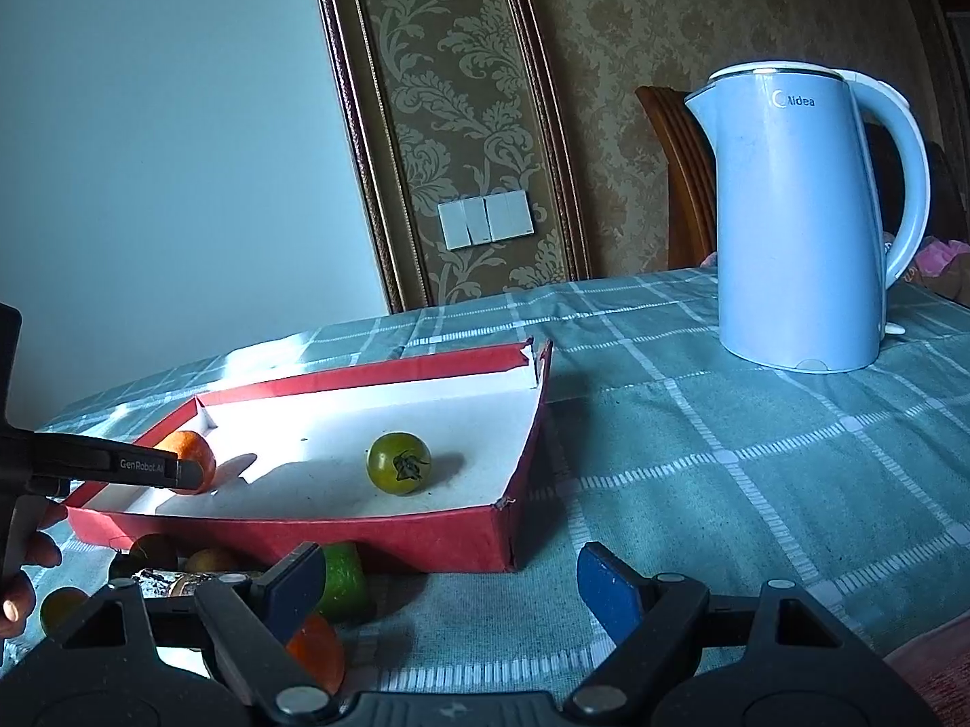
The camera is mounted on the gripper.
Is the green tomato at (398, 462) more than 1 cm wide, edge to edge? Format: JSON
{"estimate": true}
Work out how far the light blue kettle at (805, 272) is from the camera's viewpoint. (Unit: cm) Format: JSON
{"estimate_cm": 28.3}
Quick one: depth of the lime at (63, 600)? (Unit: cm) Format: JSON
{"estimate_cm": 19.0}
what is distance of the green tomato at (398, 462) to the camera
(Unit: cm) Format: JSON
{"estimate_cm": 26.0}
